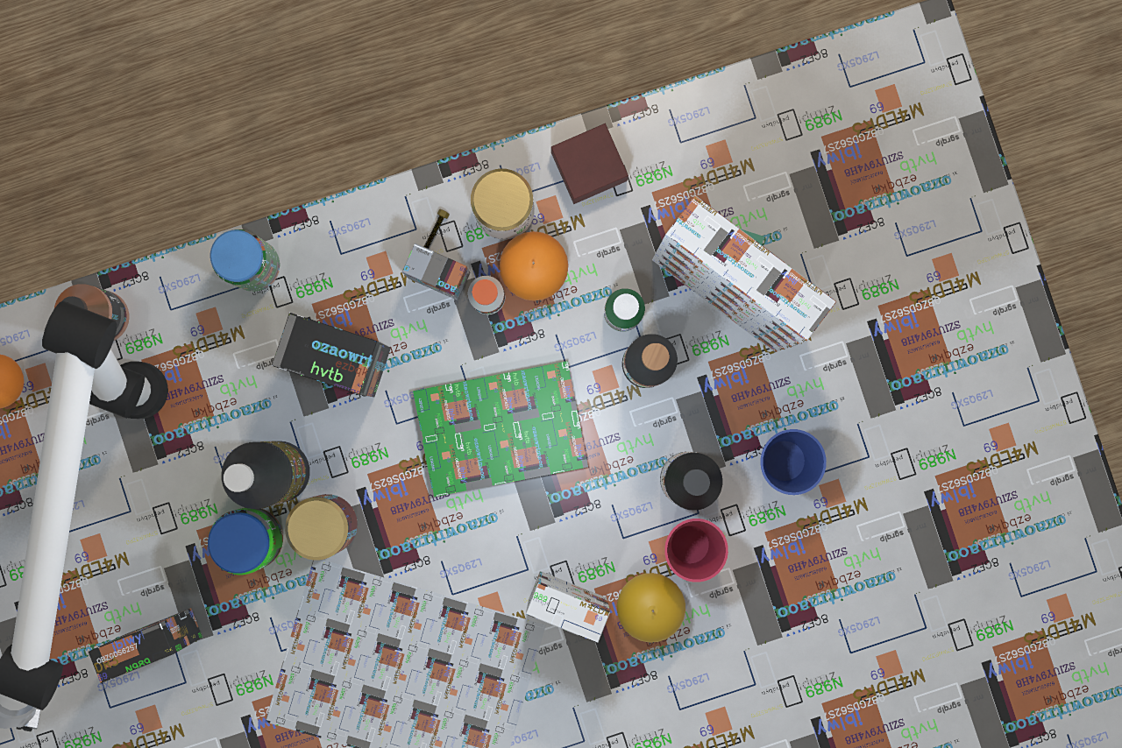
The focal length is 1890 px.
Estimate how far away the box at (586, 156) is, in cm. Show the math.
Real span ≈ 7.5 cm
Edge pixels: (577, 135), (602, 192)
Apparent span = √((602 - 577)² + (192 - 135)²) = 62 px
Depth = focal length · real span / apparent span = 1890 · 7.5 / 62 = 228.6 cm
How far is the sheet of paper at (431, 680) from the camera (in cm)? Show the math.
Real span ≈ 29.7 cm
Edge pixels: (289, 639), (521, 707)
Apparent span = √((521 - 289)² + (707 - 639)²) = 242 px
Depth = focal length · real span / apparent span = 1890 · 29.7 / 242 = 232.0 cm
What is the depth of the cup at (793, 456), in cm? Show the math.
Real span ≈ 7.8 cm
Edge pixels: (793, 429), (793, 494)
Apparent span = 494 - 429 = 65 px
Depth = focal length · real span / apparent span = 1890 · 7.8 / 65 = 226.8 cm
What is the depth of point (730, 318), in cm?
232.4
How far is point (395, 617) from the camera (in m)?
2.323
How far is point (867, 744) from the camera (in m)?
2.319
